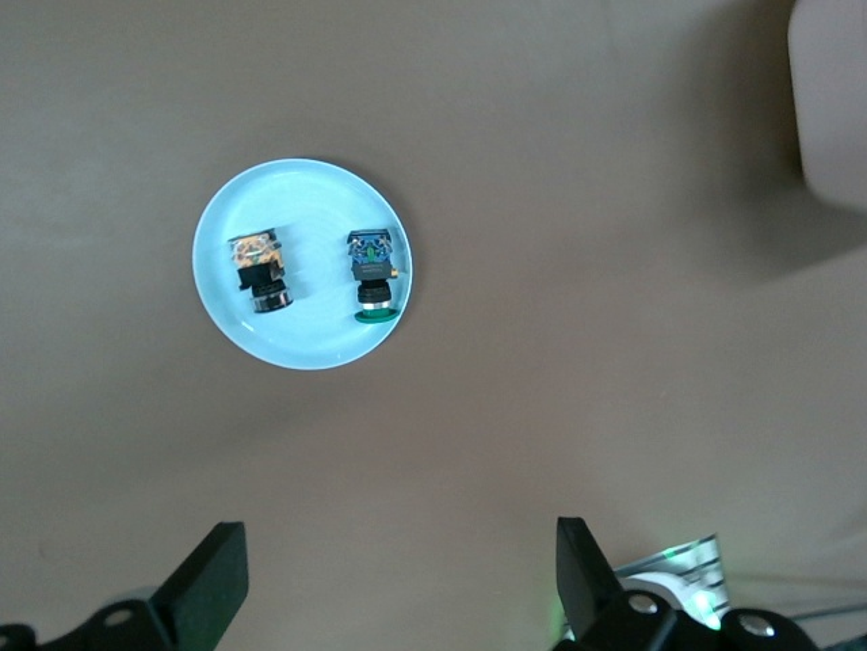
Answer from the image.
**The light blue plate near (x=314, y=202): how do the jaws need to move on all three axes to get there? A rough figure will do.**
95 mm to the left; 146 mm up; 296 mm forward

